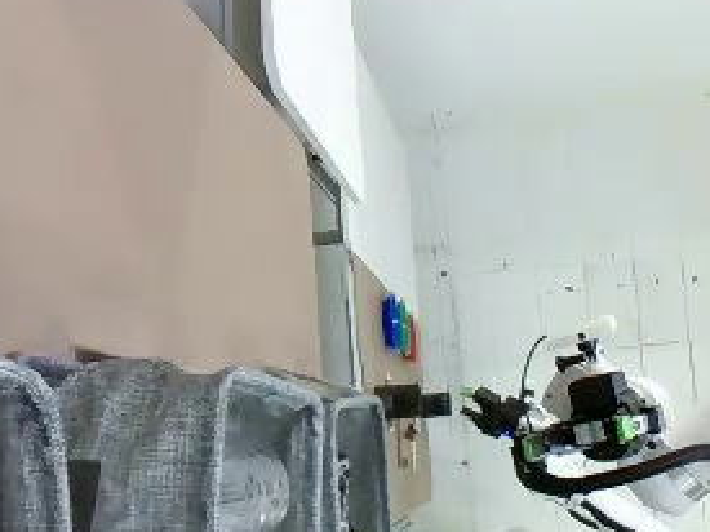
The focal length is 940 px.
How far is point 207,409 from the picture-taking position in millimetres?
411

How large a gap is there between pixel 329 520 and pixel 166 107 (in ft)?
1.164

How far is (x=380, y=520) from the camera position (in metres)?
1.029

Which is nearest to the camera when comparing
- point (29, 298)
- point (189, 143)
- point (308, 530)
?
point (29, 298)

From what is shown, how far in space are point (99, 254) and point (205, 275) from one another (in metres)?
0.195

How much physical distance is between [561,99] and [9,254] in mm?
3517

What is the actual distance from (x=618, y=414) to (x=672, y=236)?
309.4 cm

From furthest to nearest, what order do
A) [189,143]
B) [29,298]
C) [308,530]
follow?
[189,143], [308,530], [29,298]

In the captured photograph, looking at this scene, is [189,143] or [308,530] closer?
[308,530]

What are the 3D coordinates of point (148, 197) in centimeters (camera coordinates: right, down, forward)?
(-14.6, -5.0, 65.5)

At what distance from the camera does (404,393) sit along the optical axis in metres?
2.344

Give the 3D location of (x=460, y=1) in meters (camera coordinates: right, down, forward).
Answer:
(0.347, -0.899, 3.078)

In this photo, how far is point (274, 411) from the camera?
0.679 m

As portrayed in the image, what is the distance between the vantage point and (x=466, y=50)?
11.140 ft

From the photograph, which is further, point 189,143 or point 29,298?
point 189,143

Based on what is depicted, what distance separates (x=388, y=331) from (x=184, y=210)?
180.7 cm

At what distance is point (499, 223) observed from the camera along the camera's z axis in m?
3.994

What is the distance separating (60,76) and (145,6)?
0.169 meters

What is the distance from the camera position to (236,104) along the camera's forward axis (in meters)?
0.901

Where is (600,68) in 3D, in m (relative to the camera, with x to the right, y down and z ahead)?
(0.930, -0.778, 3.492)

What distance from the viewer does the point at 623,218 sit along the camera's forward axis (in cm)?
387.8

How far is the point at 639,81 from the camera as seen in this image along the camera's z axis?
140.72 inches
